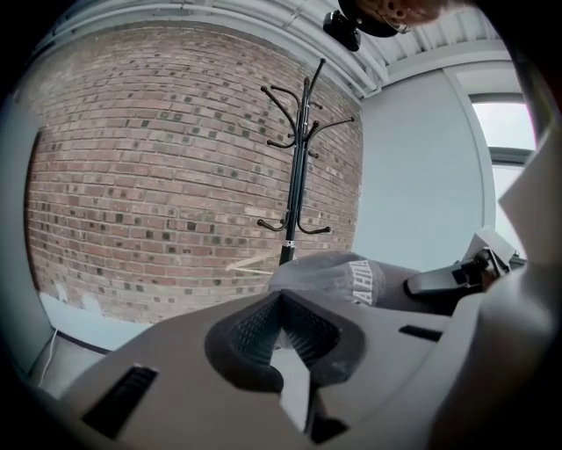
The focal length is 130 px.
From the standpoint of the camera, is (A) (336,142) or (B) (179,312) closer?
(B) (179,312)

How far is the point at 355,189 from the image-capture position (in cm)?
116.8

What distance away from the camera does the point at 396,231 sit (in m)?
0.896

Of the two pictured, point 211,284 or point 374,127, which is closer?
point 211,284

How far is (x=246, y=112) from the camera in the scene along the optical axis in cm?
61.4

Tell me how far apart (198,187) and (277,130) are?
0.570 metres

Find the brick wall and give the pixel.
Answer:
[158,159]

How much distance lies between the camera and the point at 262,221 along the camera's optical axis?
427 mm

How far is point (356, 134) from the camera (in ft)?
3.662

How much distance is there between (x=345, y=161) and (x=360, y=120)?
0.704 metres

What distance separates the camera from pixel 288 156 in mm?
782

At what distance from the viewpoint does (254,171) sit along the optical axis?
2.276 feet

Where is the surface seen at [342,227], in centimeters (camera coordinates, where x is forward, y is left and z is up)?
(112.4, -54.7, -2.0)

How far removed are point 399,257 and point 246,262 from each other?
1151mm

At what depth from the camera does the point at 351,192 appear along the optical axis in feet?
3.740

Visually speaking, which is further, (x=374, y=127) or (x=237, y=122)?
(x=374, y=127)

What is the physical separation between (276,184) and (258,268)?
0.518 metres

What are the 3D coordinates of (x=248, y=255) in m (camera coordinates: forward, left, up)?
(0.738, 0.182, -0.174)
